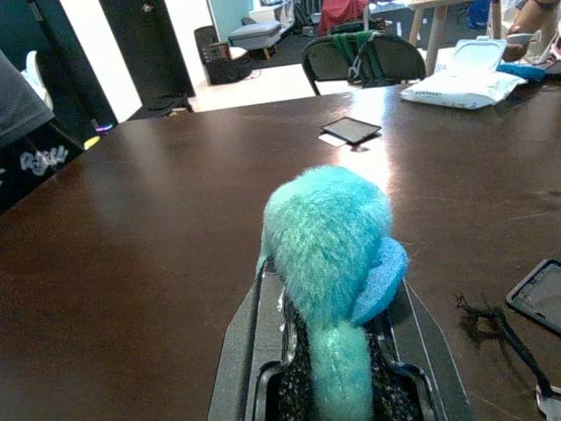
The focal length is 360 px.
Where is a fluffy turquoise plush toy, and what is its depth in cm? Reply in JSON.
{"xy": [339, 265], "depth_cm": 6.9}
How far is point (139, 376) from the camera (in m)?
0.281
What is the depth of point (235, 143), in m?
0.623
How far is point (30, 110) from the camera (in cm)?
68.1
